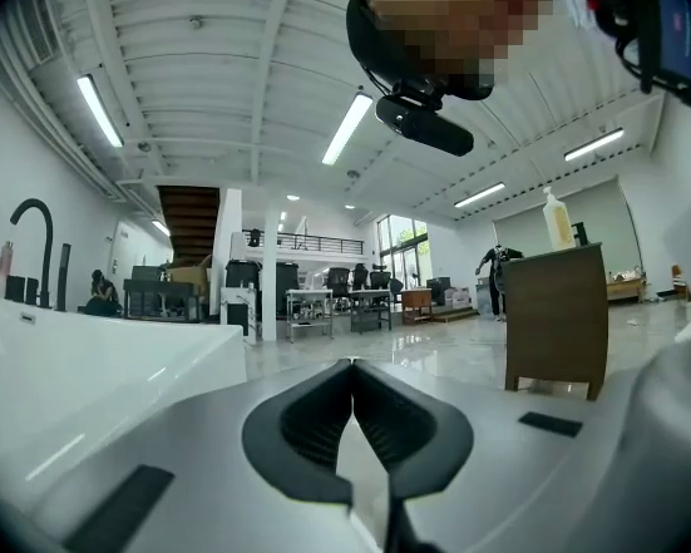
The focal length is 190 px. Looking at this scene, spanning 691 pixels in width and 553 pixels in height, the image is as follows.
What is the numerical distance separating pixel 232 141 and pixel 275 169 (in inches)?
40.73

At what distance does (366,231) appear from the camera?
6.455 meters

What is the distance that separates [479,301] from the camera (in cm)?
428.7

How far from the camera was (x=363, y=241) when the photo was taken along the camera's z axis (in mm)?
6450

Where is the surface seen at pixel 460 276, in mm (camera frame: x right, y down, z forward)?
(3399, 30, 5091)

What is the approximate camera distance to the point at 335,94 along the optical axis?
66.32 inches

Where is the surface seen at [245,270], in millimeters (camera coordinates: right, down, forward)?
(-1732, -95, 3071)

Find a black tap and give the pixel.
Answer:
(49, 243)

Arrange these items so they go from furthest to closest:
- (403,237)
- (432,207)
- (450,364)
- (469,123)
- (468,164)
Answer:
(403,237), (432,207), (468,164), (469,123), (450,364)

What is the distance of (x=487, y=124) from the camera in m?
1.859

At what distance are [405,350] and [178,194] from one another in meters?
4.946

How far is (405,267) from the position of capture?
560.4 cm

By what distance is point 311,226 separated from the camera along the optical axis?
584.5 centimetres

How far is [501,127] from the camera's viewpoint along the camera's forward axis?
1.838 meters

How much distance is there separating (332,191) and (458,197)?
9.892 ft

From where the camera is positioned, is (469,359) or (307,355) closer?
(469,359)

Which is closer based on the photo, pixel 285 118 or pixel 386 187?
pixel 285 118

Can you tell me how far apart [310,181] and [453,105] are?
9.089ft
